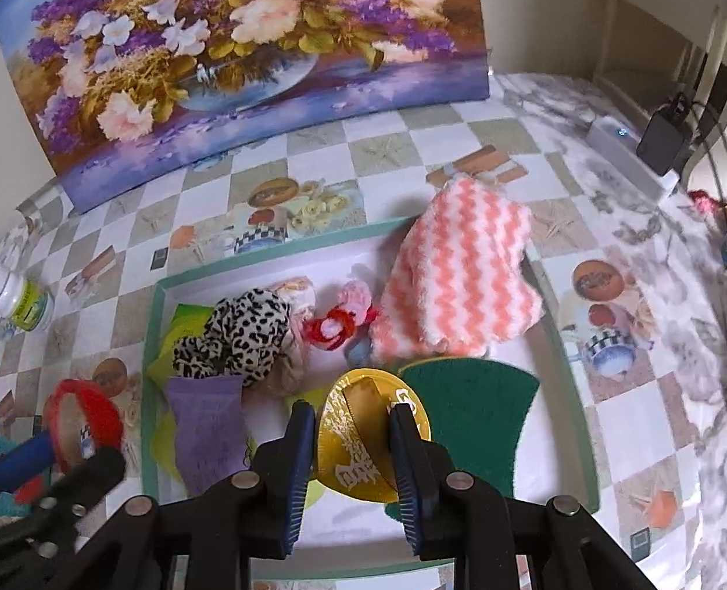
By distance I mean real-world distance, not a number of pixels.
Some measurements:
Straight-line distance, the spot at (334, 192) to the spot at (539, 440): 26.7 centimetres.
Between the spot at (539, 440) and the spot at (334, 192), the one lying at greater depth is the spot at (334, 192).
The spot at (301, 14) has a depth from the camera of 29.0 centimetres.
Looking at the spot at (272, 313) and the spot at (287, 496), the one further back is the spot at (272, 313).
Of the spot at (133, 531) and the spot at (505, 209), the one farther from the camera is the spot at (505, 209).
